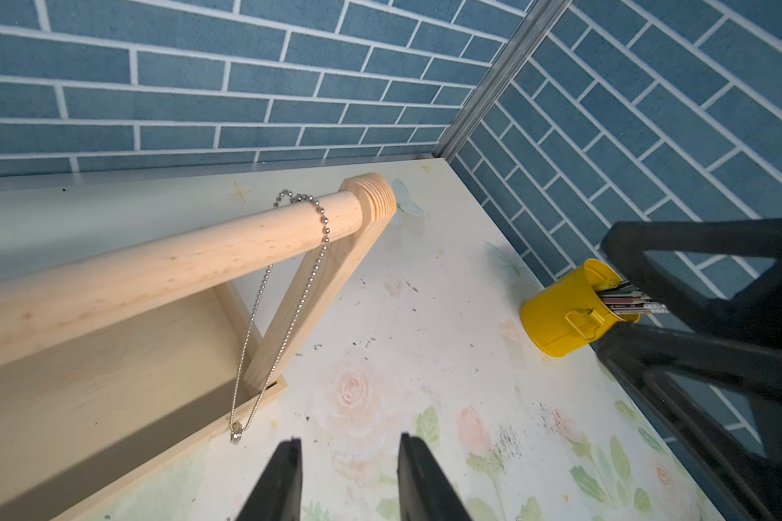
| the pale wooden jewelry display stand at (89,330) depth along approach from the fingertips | 1.0 centimeters |
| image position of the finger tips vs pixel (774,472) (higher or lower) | higher |
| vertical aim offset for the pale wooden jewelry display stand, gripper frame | up by 2.9 centimeters |
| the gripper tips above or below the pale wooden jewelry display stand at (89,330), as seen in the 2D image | below |
